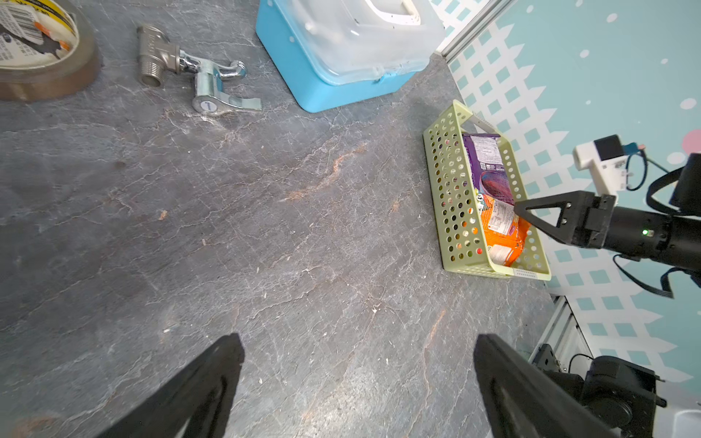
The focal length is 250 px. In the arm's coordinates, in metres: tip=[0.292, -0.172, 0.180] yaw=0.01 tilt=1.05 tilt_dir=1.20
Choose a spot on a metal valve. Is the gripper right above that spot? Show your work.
Metal valve: pixel (161, 57)
Where the gripper would land: (252, 346)
Gap right in the image: about -0.135 m
Gap up in the image: about 0.236 m
Image right, in the arm's axes = (cos(yaw), sin(yaw)) = (cos(0.01), sin(0.01)) = (1.000, 0.010)
Image up, in the arm's axes = (-sin(yaw), cos(yaw)) = (-0.010, 1.000)
Move = gap right * image right + gap up * image up = -0.135 * (1.000, 0.010) + 0.236 * (-0.010, 1.000) = (-0.137, 0.235) m
Target = tip + move = (0.292, -0.172) + (-0.137, 0.235) = (0.155, 0.063) m
Length of the move = sqrt((-0.137)^2 + 0.235^2) = 0.272 m
Lined up (within 0.02 m)? 0.272 >= 0.02, so no
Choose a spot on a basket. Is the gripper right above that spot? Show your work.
Basket: pixel (458, 222)
Where the gripper would land: (252, 346)
Gap right in the image: about 0.275 m
Gap up in the image: about 0.163 m
Image right, in the arm's axes = (cos(yaw), sin(yaw)) = (cos(0.01), sin(0.01)) = (1.000, 0.010)
Image up, in the arm's axes = (-sin(yaw), cos(yaw)) = (-0.010, 1.000)
Move = gap right * image right + gap up * image up = 0.275 * (1.000, 0.010) + 0.163 * (-0.010, 1.000) = (0.273, 0.166) m
Target = tip + move = (0.292, -0.172) + (0.273, 0.166) = (0.565, -0.006) m
Length of the move = sqrt(0.273^2 + 0.166^2) = 0.320 m
Lined up (within 0.02 m)? 0.320 >= 0.02, so no
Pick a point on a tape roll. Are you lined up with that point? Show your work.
Tape roll: pixel (66, 73)
Where the gripper would land: (252, 346)
Gap right in the image: about -0.180 m
Gap up in the image: about 0.182 m
Image right, in the arm's axes = (cos(yaw), sin(yaw)) = (cos(0.01), sin(0.01)) = (1.000, 0.010)
Image up, in the arm's axes = (-sin(yaw), cos(yaw)) = (-0.010, 1.000)
Move = gap right * image right + gap up * image up = -0.180 * (1.000, 0.010) + 0.182 * (-0.010, 1.000) = (-0.182, 0.180) m
Target = tip + move = (0.292, -0.172) + (-0.182, 0.180) = (0.110, 0.008) m
Length of the move = sqrt((-0.182)^2 + 0.180^2) = 0.256 m
Lined up (within 0.02 m)? 0.256 >= 0.02, so no
